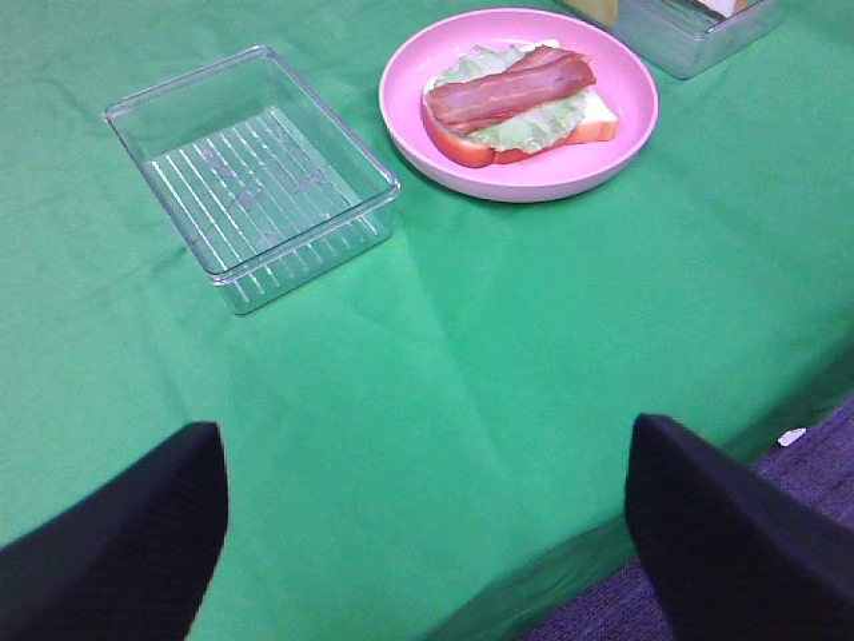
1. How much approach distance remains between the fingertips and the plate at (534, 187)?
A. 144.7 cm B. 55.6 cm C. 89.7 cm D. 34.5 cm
D. 34.5 cm
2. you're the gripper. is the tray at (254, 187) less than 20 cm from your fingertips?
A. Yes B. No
B. No
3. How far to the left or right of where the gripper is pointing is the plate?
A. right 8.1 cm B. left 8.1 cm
A. right 8.1 cm
